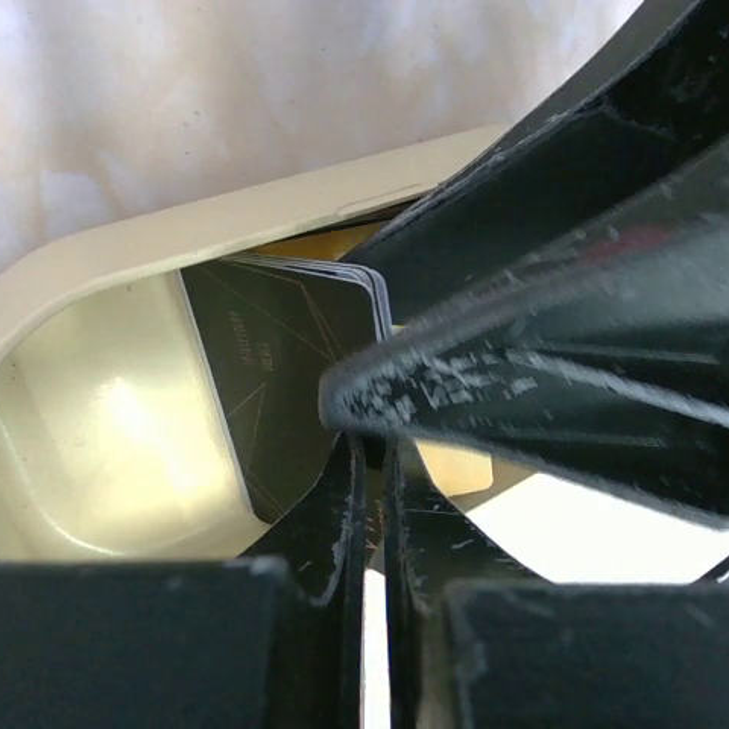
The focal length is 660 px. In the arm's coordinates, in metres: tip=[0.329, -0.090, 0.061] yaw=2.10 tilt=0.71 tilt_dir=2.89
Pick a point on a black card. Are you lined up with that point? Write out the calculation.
Black card: at (272, 365)
Spot straight below the gripper: (286, 373)
Error right in the picture: about -0.015 m
Error up in the picture: about 0.016 m
Picture right, in the arm's axes = (cos(yaw), sin(yaw)) = (cos(2.10), sin(2.10)) = (-0.505, 0.863)
Picture up, in the arm's axes = (-sin(yaw), cos(yaw)) = (-0.863, -0.505)
Move = error right * picture right + error up * picture up = -0.015 * (-0.505, 0.863) + 0.016 * (-0.863, -0.505) = (-0.006, -0.021) m
Target = tip + move = (0.329, -0.090) + (-0.006, -0.021) = (0.323, -0.111) m
Length of the move = sqrt((-0.006)^2 + (-0.021)^2) = 0.022 m
Lined up (within 0.02 m)? 0.022 >= 0.02, so no
